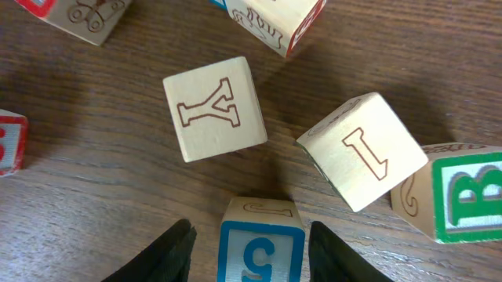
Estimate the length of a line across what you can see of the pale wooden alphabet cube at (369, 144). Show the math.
Actual size ≈ 3.0 cm
Edges: (326, 177), (400, 122)
Apparent size = √((400 − 326)² + (177 − 122)²) = 92 px
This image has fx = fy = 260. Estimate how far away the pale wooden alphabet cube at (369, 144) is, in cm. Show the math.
Distance = focal length × actual size / apparent size = 260 × 3.0 / 92 = 8.5 cm
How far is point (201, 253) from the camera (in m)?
0.124
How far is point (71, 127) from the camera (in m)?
0.124
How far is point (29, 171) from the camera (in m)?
0.127
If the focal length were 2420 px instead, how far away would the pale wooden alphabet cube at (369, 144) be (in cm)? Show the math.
Distance = focal length × actual size / apparent size = 2420 × 3.0 / 92 = 78.9 cm
